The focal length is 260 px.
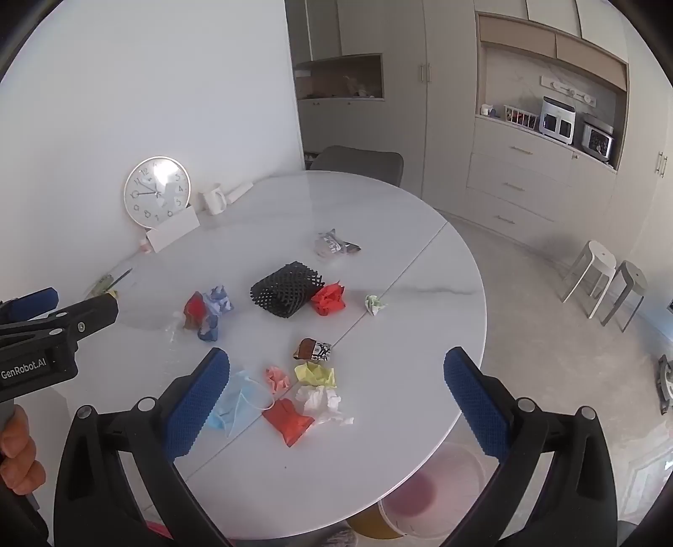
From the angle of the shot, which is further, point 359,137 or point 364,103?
point 359,137

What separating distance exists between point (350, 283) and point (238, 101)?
0.862 metres

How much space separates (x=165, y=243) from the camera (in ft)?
2.446

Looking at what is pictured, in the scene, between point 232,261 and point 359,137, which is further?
point 359,137

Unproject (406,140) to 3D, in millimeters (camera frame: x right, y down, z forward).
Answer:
(598, -1154, 1931)

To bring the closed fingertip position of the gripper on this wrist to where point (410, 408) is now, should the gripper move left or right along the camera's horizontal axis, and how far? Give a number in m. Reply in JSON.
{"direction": "right", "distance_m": 0.114}

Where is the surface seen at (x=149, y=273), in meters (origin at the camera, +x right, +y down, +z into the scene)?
(-0.578, -0.009, 0.656)

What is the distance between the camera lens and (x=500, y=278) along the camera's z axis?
151.1 cm

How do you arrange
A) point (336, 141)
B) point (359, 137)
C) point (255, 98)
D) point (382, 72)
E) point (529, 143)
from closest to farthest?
point (255, 98), point (529, 143), point (382, 72), point (359, 137), point (336, 141)

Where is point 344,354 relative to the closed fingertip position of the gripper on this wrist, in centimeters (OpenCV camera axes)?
(1.4, 9.7, 30.4)

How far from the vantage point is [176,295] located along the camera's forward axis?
574mm

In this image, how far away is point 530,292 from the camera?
139.2 centimetres

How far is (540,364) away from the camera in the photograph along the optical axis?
40.55 inches

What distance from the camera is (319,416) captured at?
1.088 feet

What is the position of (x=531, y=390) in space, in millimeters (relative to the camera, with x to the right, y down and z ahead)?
(998, 577, 944)

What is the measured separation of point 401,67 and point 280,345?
2.152 metres

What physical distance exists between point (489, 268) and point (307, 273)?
156.5cm

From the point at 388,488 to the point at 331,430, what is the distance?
125 mm

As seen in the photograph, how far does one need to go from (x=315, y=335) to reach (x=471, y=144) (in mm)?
1893

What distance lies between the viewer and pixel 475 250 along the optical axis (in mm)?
1742

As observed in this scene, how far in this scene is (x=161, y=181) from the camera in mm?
703

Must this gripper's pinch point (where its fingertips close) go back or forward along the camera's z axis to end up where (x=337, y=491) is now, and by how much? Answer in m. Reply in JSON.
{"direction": "forward", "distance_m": 0.136}

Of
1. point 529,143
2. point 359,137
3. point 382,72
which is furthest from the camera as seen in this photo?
point 359,137

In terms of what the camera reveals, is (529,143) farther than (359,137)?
No

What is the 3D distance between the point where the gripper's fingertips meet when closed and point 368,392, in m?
0.293

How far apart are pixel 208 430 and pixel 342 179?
93.8 cm

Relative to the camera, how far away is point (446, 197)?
2.001 metres
